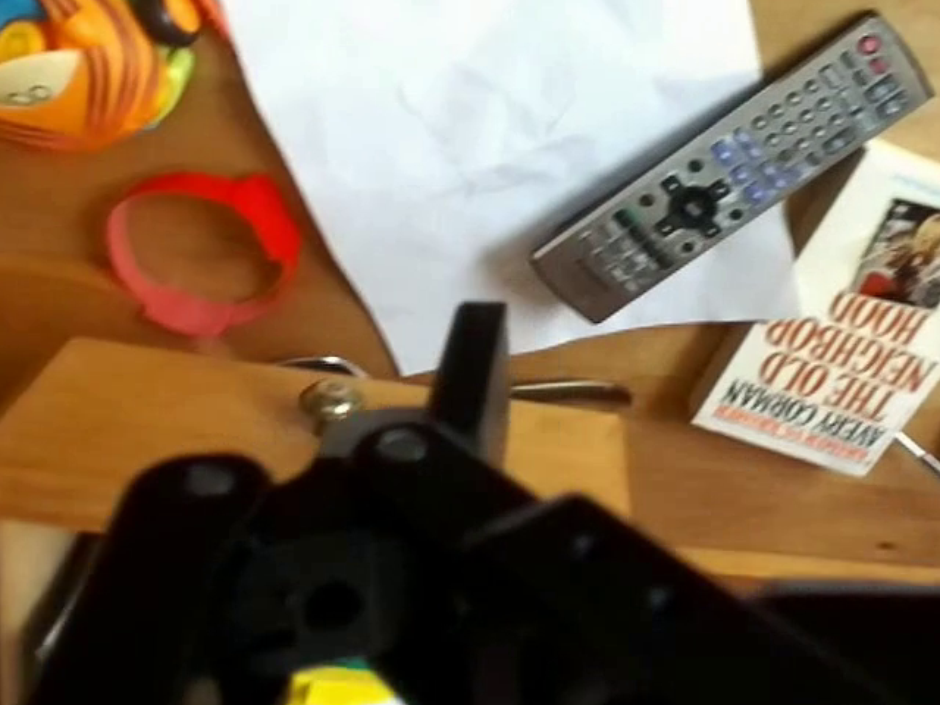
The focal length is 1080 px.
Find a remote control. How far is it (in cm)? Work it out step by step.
Pixel: (807, 121)
Endpoints: (558, 296), (907, 49)
Apparent size = sqrt((907 - 558)^2 + (296 - 49)^2) = 428 px
Actual size ≈ 19.2 cm
Depth = focal length * actual size / apparent size = 1080 * 19.2 / 428 = 48.4 cm
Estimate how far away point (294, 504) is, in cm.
11.2
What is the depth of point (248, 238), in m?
0.524
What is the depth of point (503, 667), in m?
0.097
